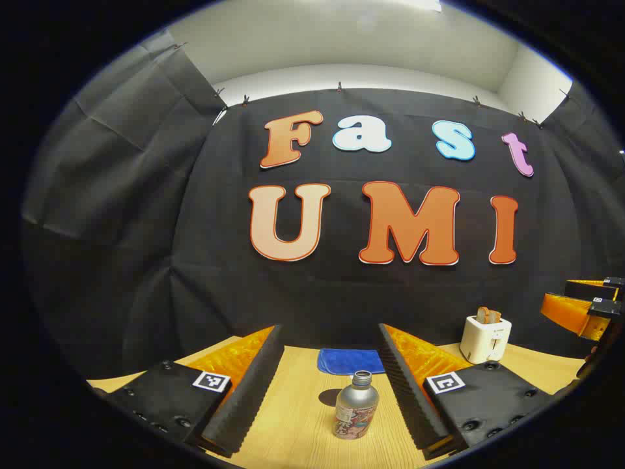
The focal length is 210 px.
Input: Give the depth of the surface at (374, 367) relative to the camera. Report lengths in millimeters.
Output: About 432 mm.
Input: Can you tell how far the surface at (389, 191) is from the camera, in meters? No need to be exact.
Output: About 0.63 m.
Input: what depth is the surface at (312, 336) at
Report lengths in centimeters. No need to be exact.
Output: About 61 cm.
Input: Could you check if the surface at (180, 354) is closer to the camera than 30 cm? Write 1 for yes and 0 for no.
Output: 0
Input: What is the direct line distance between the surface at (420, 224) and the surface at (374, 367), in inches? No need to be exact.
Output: About 20 in.
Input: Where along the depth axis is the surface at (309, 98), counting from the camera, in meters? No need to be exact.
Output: About 0.90 m.
